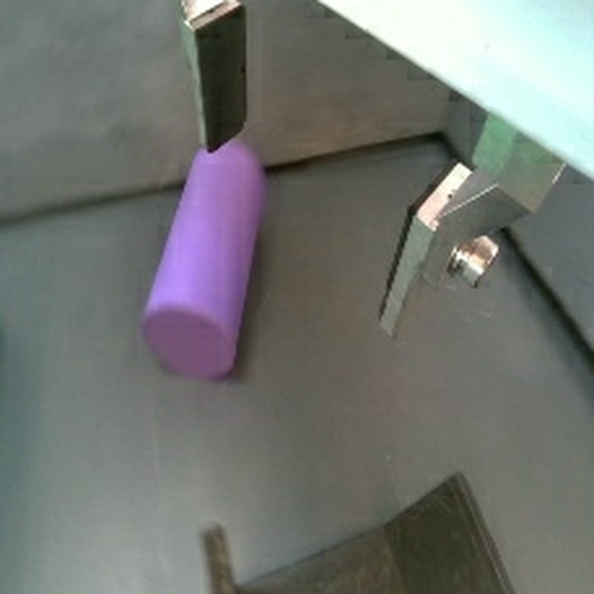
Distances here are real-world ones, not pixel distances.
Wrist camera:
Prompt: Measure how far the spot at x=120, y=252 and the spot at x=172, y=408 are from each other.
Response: approximately 9.9 cm

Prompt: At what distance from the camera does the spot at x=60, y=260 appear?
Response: approximately 26.1 cm

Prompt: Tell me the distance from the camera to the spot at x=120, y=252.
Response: approximately 26.7 cm

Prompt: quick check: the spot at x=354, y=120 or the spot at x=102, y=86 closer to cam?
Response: the spot at x=102, y=86

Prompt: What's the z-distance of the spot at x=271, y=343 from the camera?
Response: approximately 24.1 cm

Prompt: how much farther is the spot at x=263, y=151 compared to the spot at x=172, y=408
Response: approximately 8.9 cm

